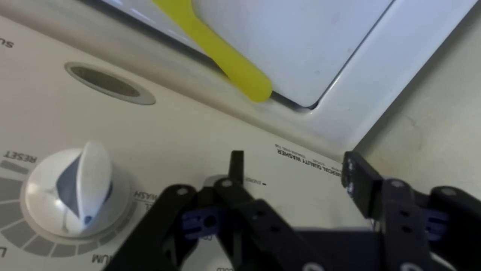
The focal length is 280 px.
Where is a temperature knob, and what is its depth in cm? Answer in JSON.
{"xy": [77, 191], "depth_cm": 10.0}
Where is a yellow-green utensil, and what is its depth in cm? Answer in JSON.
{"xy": [248, 77], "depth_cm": 22.4}
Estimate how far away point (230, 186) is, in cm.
12.0
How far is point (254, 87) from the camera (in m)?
0.231
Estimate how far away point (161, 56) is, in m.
0.195
